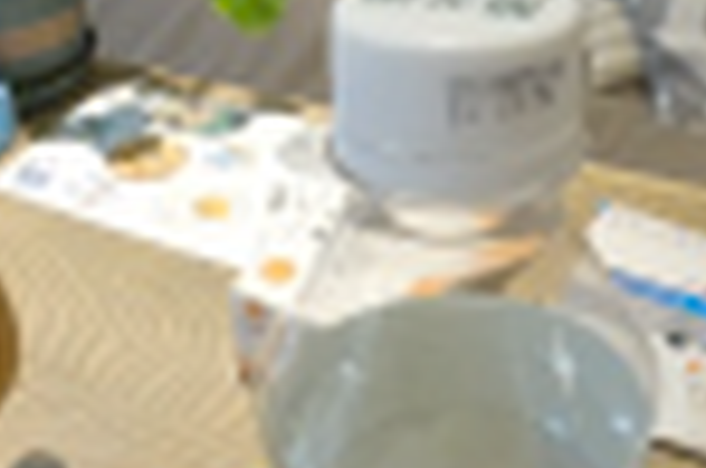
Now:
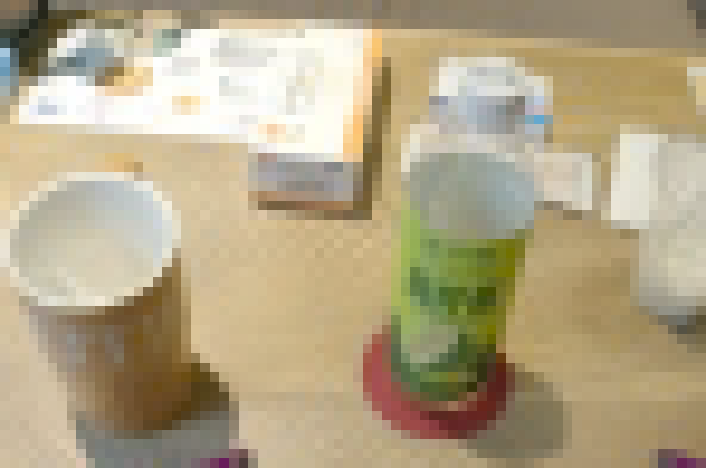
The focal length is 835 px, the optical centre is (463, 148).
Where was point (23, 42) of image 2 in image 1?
[39, 89]
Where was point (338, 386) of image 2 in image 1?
out of view
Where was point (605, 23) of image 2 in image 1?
out of view
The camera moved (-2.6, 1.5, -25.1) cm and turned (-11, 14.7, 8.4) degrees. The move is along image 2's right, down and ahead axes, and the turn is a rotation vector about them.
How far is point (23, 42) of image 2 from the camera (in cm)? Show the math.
Same point in image 1: (39, 89)
Lens distortion: too large to triangulate
Estimated depth ≈ 66.8 cm
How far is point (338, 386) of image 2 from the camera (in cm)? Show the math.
Same point in image 1: out of view, so can't triangulate
Estimated depth ≈ 47.9 cm
